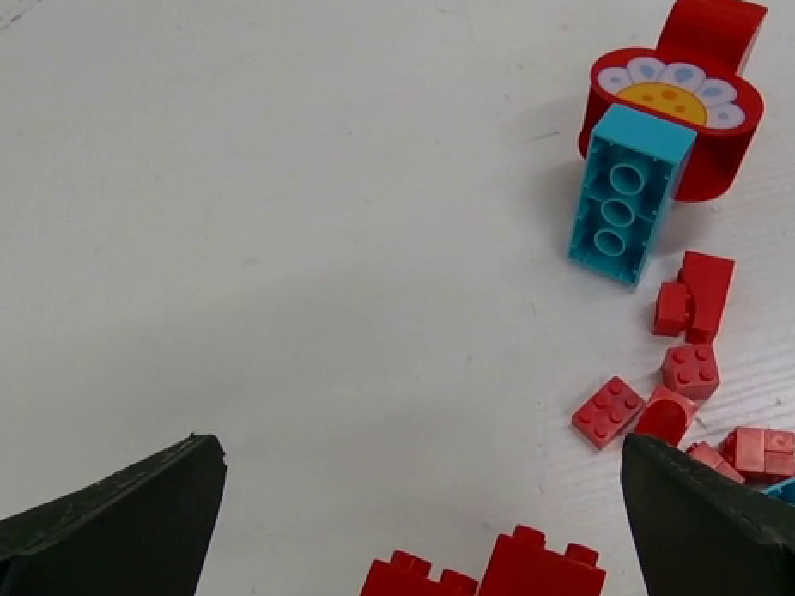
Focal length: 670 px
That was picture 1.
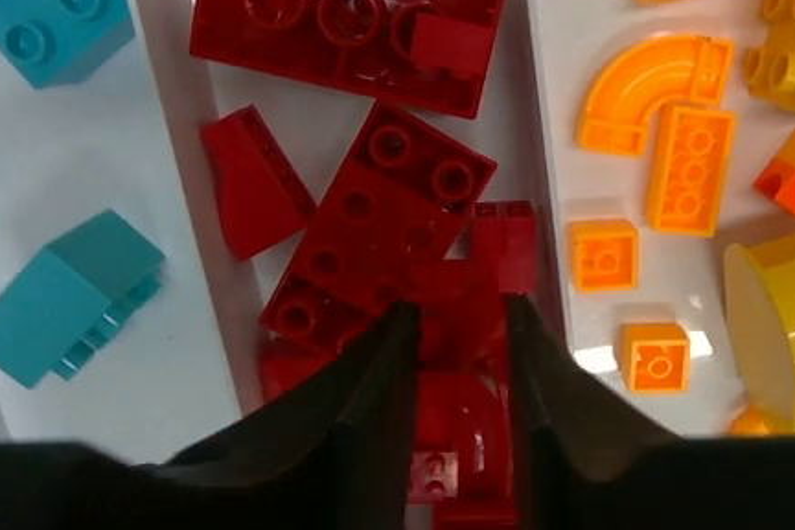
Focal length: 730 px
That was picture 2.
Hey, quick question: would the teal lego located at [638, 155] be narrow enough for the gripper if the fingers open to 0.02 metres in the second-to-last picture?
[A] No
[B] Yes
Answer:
A
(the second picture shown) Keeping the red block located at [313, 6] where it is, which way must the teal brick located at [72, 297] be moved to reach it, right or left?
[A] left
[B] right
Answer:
B
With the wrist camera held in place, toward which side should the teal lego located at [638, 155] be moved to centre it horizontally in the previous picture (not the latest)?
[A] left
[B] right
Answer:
A
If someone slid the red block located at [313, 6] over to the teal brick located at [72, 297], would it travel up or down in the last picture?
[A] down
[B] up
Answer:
A
